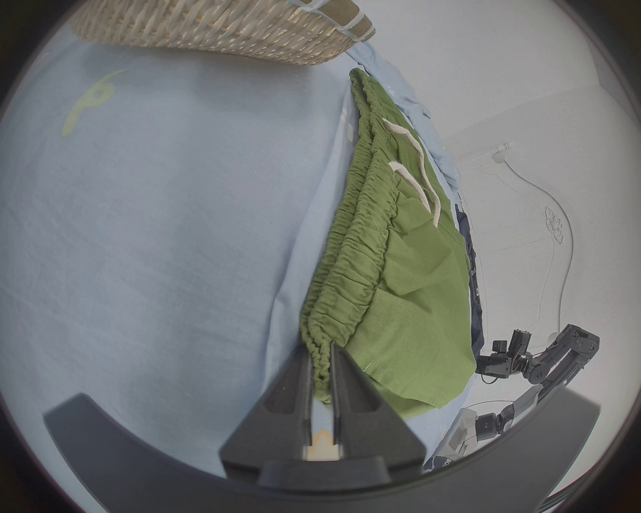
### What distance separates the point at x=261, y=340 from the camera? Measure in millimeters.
Close to 64 mm.

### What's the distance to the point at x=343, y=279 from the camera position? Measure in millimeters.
87 mm, roughly.

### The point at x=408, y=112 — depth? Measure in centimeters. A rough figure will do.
The depth is 46 cm.

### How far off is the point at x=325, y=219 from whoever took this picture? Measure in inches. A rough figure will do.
4 in from the camera.

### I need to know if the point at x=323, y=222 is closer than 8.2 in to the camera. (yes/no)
yes

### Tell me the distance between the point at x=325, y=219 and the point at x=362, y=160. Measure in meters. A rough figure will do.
Best guess: 0.06 m.

